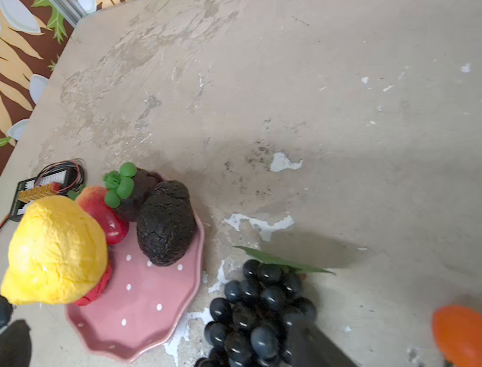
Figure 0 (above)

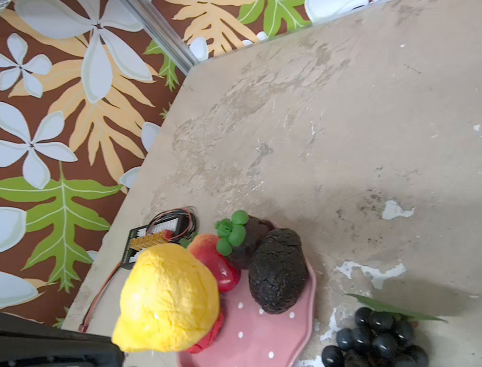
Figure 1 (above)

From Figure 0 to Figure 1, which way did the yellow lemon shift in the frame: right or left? right
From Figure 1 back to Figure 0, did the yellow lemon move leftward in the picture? yes
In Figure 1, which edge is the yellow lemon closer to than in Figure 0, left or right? right
